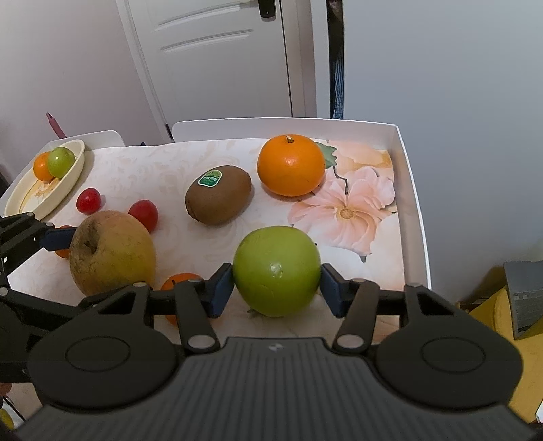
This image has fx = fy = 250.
Operator: Confirm or deny: the kiwi is wider than 0.13 meters. Return a boolean.
Robot: false
Operator: What's the camera's distance to the small green apple?
Robot: roughly 0.288 meters
Operator: Find the real distance, not the image one, between the small green apple @ (60, 162) and the cream bowl @ (68, 185).
Robot: roughly 0.058 meters
Operator: Depth of the kiwi from the viewer?
Robot: roughly 0.200 meters
